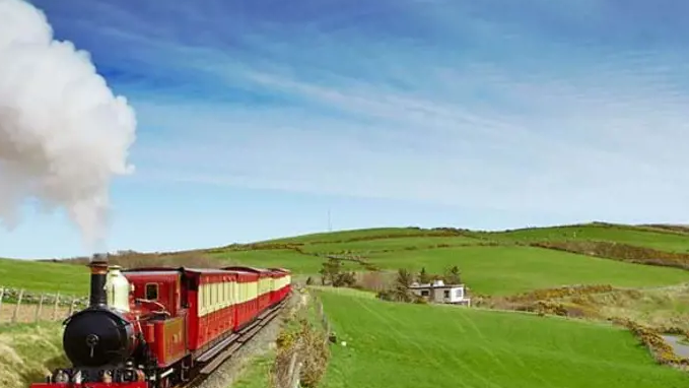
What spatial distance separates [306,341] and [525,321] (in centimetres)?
4347

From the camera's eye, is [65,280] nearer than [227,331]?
No

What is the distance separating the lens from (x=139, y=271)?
975 inches

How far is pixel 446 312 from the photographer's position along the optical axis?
70.3 m

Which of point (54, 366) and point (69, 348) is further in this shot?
point (54, 366)

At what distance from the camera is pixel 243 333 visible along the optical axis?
40.2m

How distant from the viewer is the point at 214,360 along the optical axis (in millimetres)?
30455

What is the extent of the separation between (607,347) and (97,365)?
49.9 metres

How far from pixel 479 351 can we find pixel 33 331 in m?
31.5

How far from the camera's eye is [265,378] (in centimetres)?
2658

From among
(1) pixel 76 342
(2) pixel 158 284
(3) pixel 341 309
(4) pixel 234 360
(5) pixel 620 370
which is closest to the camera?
(1) pixel 76 342

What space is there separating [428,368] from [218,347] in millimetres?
15188

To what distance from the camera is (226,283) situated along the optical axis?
3261 centimetres

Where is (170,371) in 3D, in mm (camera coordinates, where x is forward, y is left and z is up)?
(22743, 5117, -5302)

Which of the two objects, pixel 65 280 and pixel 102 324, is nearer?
pixel 102 324

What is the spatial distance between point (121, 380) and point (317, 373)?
9306 mm

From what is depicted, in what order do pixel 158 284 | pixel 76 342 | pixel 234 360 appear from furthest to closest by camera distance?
pixel 234 360, pixel 158 284, pixel 76 342

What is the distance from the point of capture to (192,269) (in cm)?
2554

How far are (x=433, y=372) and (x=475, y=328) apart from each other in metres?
22.9

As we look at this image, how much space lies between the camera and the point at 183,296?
81.7 feet

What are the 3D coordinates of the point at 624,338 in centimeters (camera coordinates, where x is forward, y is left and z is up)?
(6394, -2466, -1276)

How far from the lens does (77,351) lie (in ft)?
62.8

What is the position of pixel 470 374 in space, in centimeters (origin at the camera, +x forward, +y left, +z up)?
(4272, -731, -1046)
